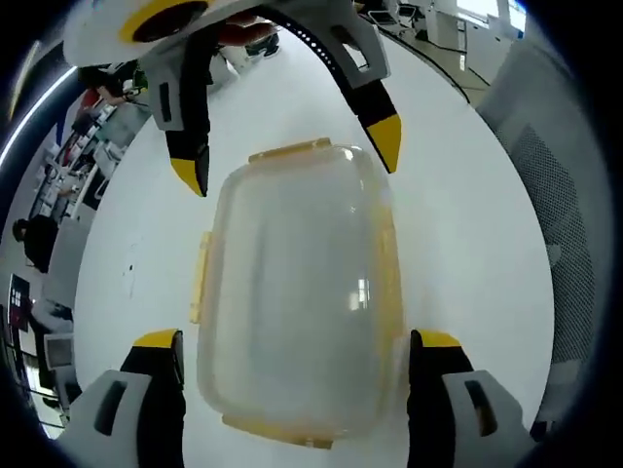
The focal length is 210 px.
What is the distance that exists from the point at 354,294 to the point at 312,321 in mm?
31

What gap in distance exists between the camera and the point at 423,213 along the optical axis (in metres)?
0.163

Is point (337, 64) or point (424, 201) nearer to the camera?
point (337, 64)

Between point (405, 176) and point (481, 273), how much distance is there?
0.385ft

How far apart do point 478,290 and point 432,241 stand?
6.1cm

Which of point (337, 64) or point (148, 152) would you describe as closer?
point (337, 64)

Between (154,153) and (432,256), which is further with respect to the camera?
(154,153)

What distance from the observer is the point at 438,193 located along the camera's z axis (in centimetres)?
16.5

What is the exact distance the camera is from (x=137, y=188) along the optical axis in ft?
1.298

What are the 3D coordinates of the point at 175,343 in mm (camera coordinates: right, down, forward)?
(-64, 52, 76)

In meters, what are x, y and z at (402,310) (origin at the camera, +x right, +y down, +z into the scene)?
(0.074, 0.057, 0.139)

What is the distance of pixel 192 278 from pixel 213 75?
58.8cm

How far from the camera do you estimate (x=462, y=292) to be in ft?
0.418

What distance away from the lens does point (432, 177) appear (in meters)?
0.172

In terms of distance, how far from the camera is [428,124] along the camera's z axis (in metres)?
0.198

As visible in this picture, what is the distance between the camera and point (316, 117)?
0.257 metres

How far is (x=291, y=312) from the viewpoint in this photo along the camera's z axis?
12.8 cm

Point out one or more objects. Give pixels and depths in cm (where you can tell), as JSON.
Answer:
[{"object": "clear plastic food container", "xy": [297, 292]}, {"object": "white table", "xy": [467, 224], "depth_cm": 14.5}]
